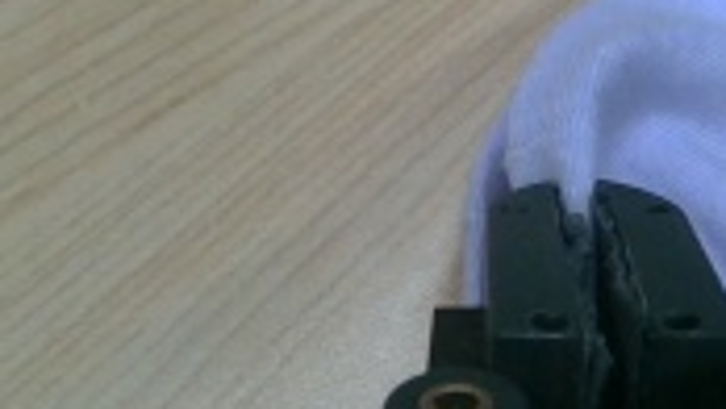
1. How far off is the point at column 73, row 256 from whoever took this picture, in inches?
5.8 in or so.
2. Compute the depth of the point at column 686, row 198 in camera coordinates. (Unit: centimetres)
Its depth is about 12.1 cm.
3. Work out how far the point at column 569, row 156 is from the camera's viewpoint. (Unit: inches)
Maybe 4.2 in.
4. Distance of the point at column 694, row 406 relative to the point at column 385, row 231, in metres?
About 0.079 m apart.
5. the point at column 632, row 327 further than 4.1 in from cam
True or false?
false
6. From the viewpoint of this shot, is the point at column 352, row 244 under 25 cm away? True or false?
true
